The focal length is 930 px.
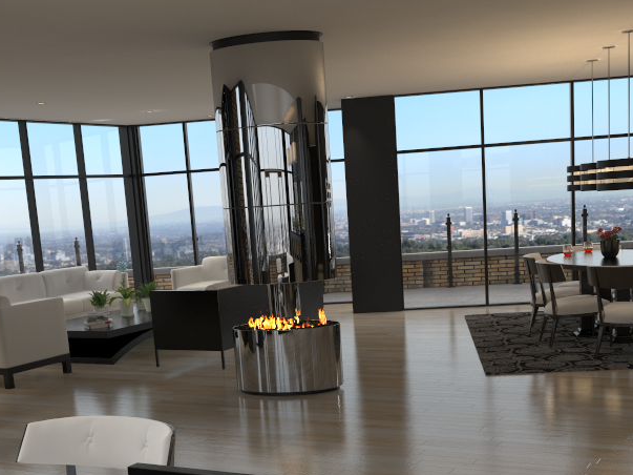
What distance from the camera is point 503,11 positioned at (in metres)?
6.96

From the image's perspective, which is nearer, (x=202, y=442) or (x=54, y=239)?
(x=202, y=442)

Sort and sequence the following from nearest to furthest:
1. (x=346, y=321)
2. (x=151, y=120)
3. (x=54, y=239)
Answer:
(x=346, y=321) < (x=54, y=239) < (x=151, y=120)

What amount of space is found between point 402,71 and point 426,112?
227 centimetres

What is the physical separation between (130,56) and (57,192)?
17.0ft

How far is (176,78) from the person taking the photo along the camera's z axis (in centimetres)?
922

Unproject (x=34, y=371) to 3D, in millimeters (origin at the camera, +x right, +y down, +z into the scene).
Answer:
(-2853, 1342, 9243)

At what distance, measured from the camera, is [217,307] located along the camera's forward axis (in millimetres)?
8630

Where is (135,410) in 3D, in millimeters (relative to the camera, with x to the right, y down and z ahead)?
(-1403, 1331, 7072)

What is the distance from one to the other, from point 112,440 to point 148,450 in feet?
0.70

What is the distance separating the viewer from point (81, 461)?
3.82 m

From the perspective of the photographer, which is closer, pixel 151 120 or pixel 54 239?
pixel 54 239

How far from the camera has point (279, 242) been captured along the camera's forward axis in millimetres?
7174

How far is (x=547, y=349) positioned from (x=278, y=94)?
3.46 meters

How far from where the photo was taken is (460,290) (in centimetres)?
1219

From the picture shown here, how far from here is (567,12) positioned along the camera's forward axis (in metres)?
7.18

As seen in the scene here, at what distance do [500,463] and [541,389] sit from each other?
6.48 ft

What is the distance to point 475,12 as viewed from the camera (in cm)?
692

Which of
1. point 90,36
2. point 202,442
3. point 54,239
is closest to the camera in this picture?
point 202,442

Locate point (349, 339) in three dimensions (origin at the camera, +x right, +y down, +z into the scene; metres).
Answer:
(0.35, 1.10, 9.99)

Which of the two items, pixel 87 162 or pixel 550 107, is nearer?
pixel 550 107

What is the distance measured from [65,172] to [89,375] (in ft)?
15.0

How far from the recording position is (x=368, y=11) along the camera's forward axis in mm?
6601
